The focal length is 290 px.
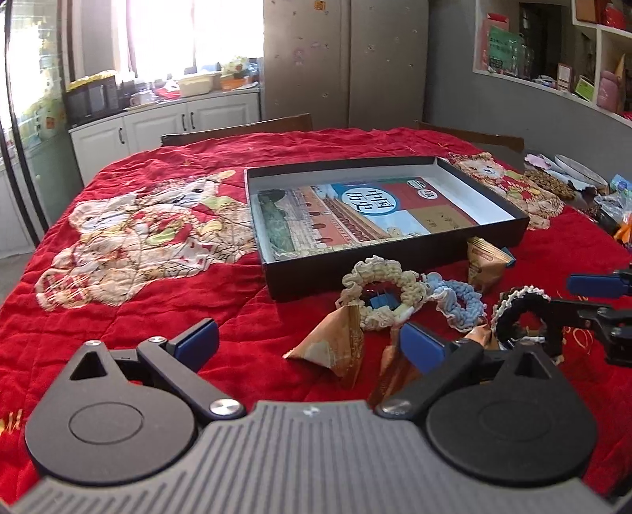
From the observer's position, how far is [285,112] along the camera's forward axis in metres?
1.379

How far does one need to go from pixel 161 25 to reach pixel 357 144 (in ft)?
6.898

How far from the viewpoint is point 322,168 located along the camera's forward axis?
0.415 metres

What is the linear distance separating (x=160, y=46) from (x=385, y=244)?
2.378 meters

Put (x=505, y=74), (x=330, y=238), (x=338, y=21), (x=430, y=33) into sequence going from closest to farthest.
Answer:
(x=330, y=238) < (x=505, y=74) < (x=338, y=21) < (x=430, y=33)

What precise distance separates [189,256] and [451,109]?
1570 millimetres

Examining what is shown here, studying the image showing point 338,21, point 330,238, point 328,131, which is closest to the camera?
point 330,238

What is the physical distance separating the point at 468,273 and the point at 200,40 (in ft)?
7.591

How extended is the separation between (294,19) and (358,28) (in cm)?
33.0

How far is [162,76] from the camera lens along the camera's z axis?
5.524ft

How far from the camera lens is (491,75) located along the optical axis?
0.991m

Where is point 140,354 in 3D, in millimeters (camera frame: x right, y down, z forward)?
(-58, 35, 83)

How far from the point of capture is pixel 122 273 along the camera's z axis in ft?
0.884

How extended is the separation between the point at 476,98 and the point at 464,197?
1152 millimetres

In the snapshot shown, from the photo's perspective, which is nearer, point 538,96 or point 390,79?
point 538,96

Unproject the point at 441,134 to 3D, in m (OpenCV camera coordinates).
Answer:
(0.359, -0.327, 0.722)

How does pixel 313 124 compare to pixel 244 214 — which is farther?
pixel 313 124

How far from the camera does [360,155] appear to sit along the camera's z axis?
0.548 m

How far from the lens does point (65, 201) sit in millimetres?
1509

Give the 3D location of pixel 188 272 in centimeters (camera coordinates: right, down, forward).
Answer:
(-12.4, 2.1, 27.4)

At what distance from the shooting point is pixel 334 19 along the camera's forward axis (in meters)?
1.129

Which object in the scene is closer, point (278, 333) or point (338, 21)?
point (278, 333)

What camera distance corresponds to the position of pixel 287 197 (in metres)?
0.385
